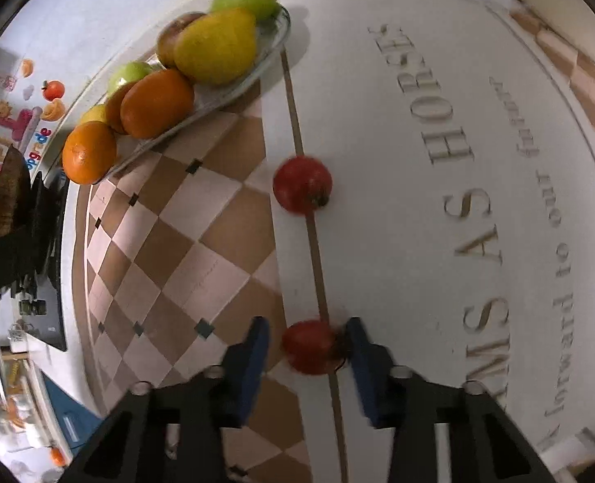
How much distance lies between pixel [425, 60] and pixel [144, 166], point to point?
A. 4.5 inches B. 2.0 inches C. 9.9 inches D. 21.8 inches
C. 9.9 inches
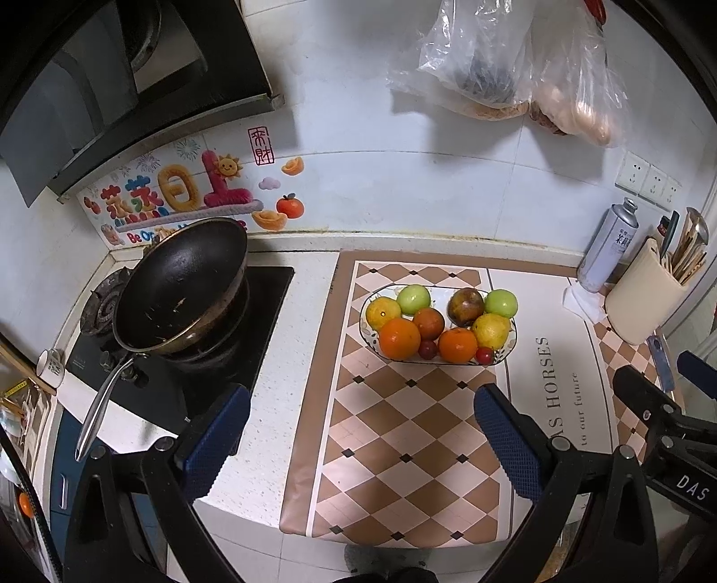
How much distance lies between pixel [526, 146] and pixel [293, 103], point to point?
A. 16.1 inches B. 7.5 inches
A. 16.1 inches
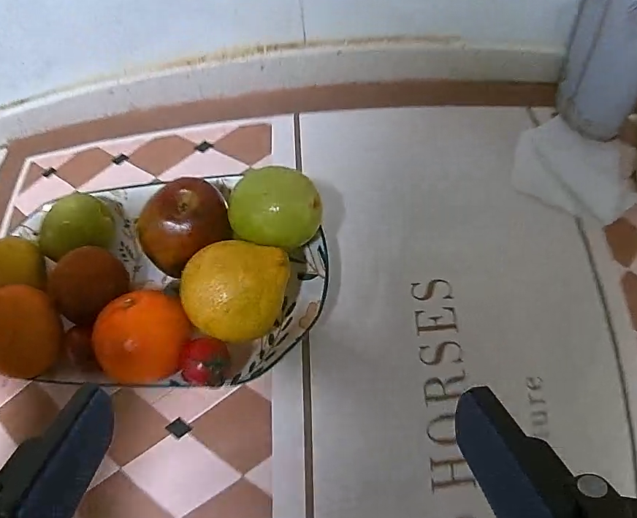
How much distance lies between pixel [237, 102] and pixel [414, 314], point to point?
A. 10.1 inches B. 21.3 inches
A. 10.1 inches
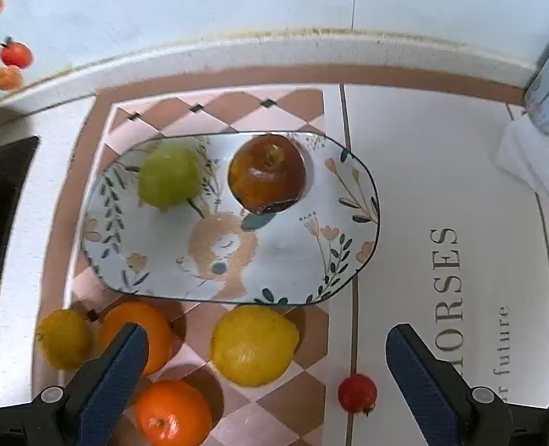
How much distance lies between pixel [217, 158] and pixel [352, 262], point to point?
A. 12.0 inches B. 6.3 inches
B. 6.3 inches
